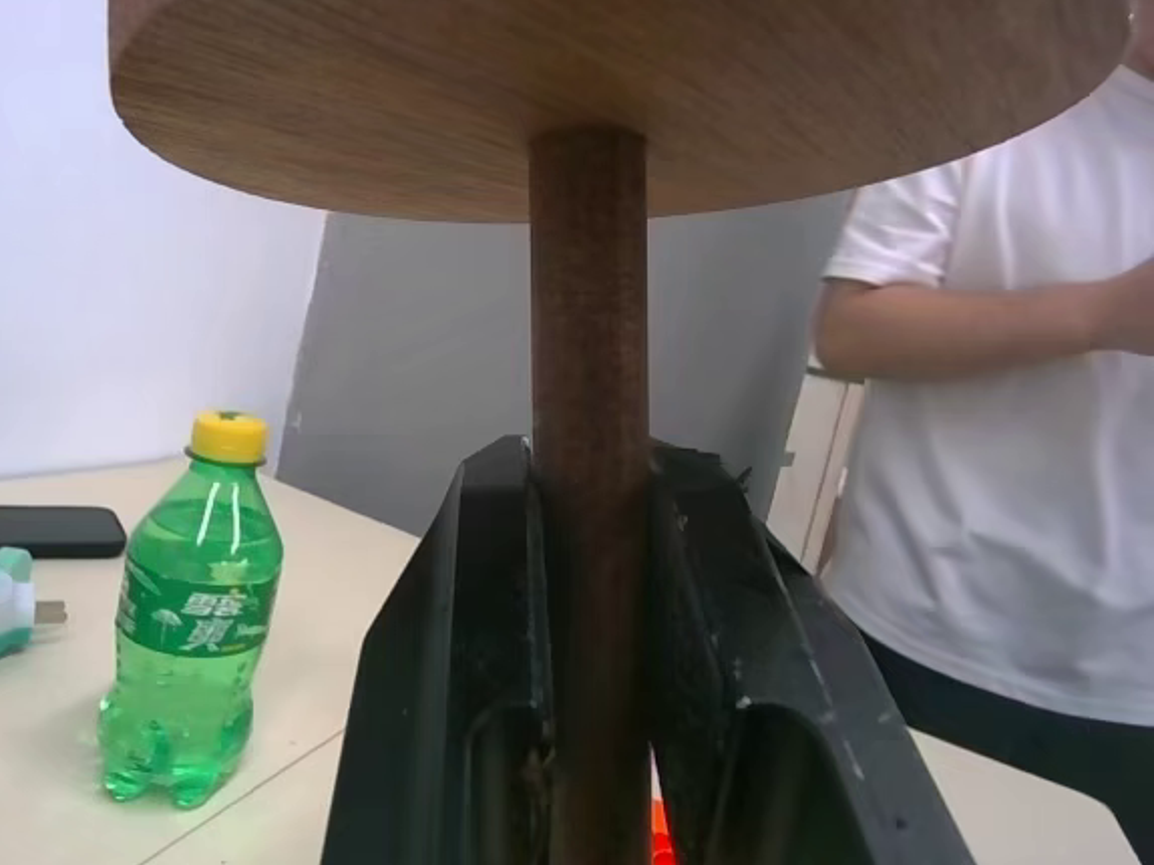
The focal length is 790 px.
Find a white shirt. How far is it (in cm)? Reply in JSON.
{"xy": [996, 469], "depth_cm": 69.4}
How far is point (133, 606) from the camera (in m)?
0.304
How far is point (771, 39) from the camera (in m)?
0.062
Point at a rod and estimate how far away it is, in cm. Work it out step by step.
Location: (588, 308)
Edge pixels: (543, 497), (644, 496)
Apparent size = √((644 − 543)² + (497 − 496)²) = 101 px
Real size ≈ 1.0 cm
Distance = focal length × real size / apparent size = 790 × 1.0 / 101 = 7.8 cm
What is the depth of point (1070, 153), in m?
0.646
